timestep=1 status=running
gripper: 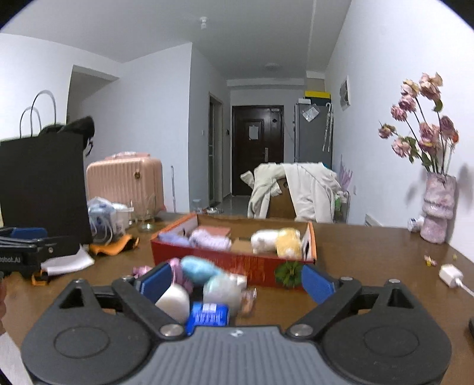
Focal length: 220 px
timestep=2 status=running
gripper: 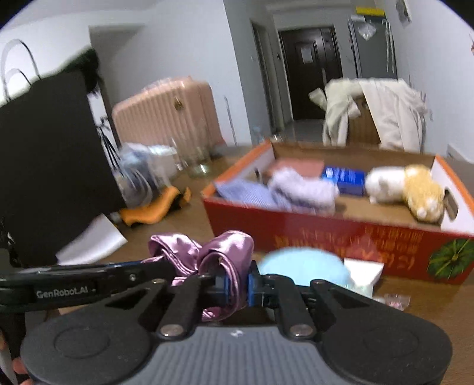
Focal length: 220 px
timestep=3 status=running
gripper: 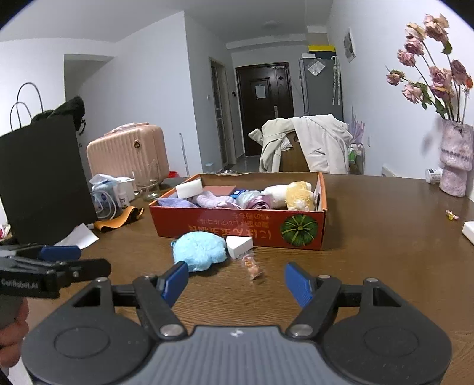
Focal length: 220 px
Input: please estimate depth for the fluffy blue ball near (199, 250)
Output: around 32.4 centimetres
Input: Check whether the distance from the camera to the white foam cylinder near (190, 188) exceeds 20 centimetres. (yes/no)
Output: yes
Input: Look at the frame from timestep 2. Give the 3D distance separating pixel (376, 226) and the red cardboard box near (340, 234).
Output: around 3.5 centimetres
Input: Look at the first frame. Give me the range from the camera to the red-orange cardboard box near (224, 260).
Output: around 39.0 centimetres
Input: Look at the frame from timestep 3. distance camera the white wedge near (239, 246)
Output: around 34.6 centimetres
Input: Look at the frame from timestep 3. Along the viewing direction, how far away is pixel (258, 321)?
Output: around 22.9 centimetres
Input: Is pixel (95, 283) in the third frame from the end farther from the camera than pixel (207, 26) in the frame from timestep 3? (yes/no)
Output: no
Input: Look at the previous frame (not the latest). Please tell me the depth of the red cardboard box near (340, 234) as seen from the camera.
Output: around 18.8 centimetres
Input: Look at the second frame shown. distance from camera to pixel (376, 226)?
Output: around 16.4 centimetres
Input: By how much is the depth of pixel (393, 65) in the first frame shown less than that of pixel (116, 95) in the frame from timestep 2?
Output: 233.6 centimetres
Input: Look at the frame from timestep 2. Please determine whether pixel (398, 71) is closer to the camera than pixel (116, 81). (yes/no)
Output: yes
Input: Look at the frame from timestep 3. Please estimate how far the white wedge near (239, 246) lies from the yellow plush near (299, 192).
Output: around 17.4 centimetres
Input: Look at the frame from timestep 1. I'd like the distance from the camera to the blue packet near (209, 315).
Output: around 27.7 centimetres
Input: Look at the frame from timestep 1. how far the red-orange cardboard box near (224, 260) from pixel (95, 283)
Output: around 27.4 centimetres
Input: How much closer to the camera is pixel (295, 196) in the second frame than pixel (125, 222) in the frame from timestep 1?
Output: 38.5 centimetres
